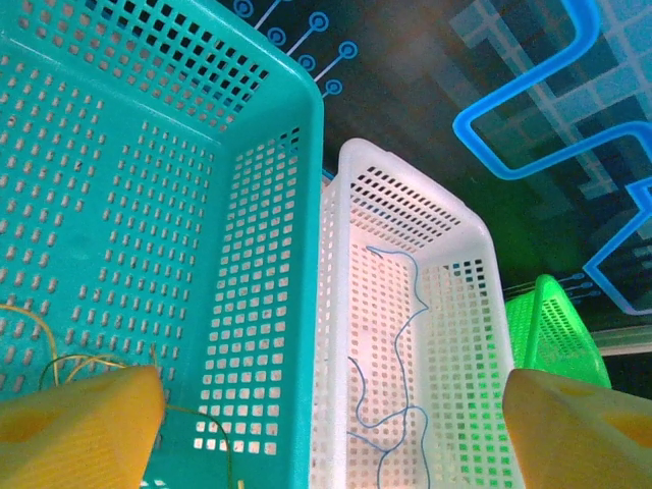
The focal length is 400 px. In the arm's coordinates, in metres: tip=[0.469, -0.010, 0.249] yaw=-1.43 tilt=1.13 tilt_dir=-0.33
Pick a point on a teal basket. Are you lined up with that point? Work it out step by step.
Teal basket: at (266, 256)
Going straight down, the gripper lands at: (77, 418)
Offset right in the picture ≈ 0.083 m
Offset up in the picture ≈ 0.115 m
Picture right, in the arm's axes = (cos(yaw), sin(yaw)) = (cos(-1.43), sin(-1.43)) = (0.140, -0.990)
Picture up, in the arm's axes = (-sin(yaw), cos(yaw)) = (0.990, 0.140)
Move = offset right × picture right + offset up × picture up = 0.083 × (0.140, -0.990) + 0.115 × (0.990, 0.140) = (0.125, -0.066) m
Target = tip + move = (0.469, -0.010) + (0.125, -0.066) = (0.594, -0.076) m
Distance to move = √(0.125² + (-0.066)²) = 0.141 m
Lined up (within 0.02 m)? 0.141 ≥ 0.02, so no
